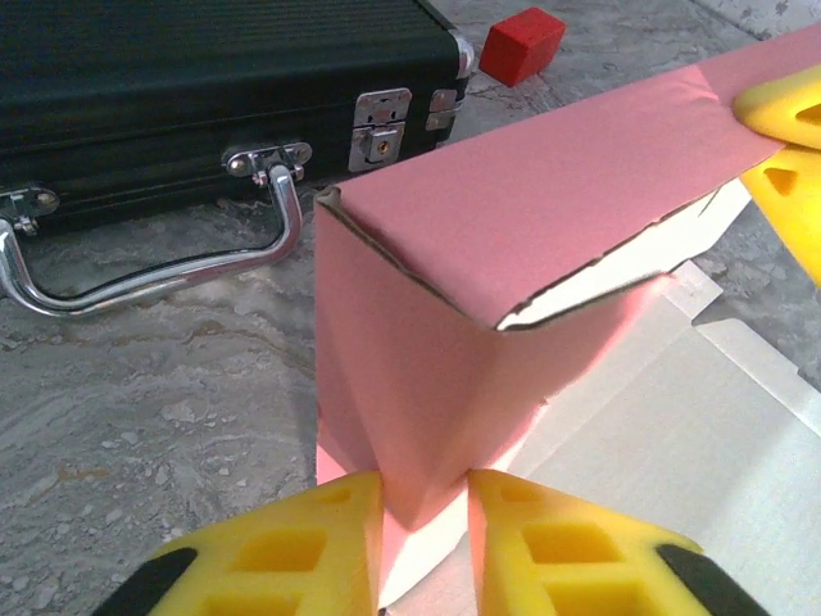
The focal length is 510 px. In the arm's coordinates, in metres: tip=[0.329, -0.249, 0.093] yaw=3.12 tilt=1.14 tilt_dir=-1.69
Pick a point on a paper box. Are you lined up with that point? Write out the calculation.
Paper box: pixel (515, 231)
Where the gripper would land, going straight down: (423, 498)
Offset right in the image ≈ 0.002 m
Offset up in the image ≈ 0.019 m
Image right, in the arm's axes = (cos(yaw), sin(yaw)) = (cos(3.12), sin(3.12)) = (-1.000, 0.022)
Image up, in the arm's axes = (-sin(yaw), cos(yaw)) = (-0.022, -1.000)
Move = offset right × image right + offset up × image up = 0.002 × (-1.000, 0.022) + 0.019 × (-0.022, -1.000) = (-0.002, -0.019) m
New position = tip + move = (0.329, -0.249) + (-0.002, -0.019) = (0.327, -0.268) m
Length of the move = √((-0.002)² + (-0.019)²) = 0.019 m
Lined up (within 0.02 m)? 0.019 < 0.02, so yes
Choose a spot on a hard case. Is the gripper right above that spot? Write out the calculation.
Hard case: pixel (193, 77)
Where the gripper would land, going straight down: (423, 498)
Offset right in the image ≈ -0.080 m
Offset up in the image ≈ 0.139 m
Image right, in the arm's axes = (cos(yaw), sin(yaw)) = (cos(3.12), sin(3.12)) = (-1.000, 0.022)
Image up, in the arm's axes = (-sin(yaw), cos(yaw)) = (-0.022, -1.000)
Move = offset right × image right + offset up × image up = -0.080 × (-1.000, 0.022) + 0.139 × (-0.022, -1.000) = (0.077, -0.141) m
New position = tip + move = (0.329, -0.249) + (0.077, -0.141) = (0.406, -0.390) m
Length of the move = √(0.077² + (-0.141)²) = 0.161 m
Lined up (within 0.02 m)? 0.161 ≥ 0.02, so no
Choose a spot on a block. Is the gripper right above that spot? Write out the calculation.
Block: pixel (520, 41)
Where the gripper would land, going straight down: (423, 498)
Offset right in the image ≈ 0.069 m
Offset up in the image ≈ 0.303 m
Image right, in the arm's axes = (cos(yaw), sin(yaw)) = (cos(3.12), sin(3.12)) = (-1.000, 0.022)
Image up, in the arm's axes = (-sin(yaw), cos(yaw)) = (-0.022, -1.000)
Move = offset right × image right + offset up × image up = 0.069 × (-1.000, 0.022) + 0.303 × (-0.022, -1.000) = (-0.076, -0.301) m
New position = tip + move = (0.329, -0.249) + (-0.076, -0.301) = (0.253, -0.550) m
Length of the move = √((-0.076)² + (-0.301)²) = 0.310 m
Lined up (within 0.02 m)? 0.310 ≥ 0.02, so no
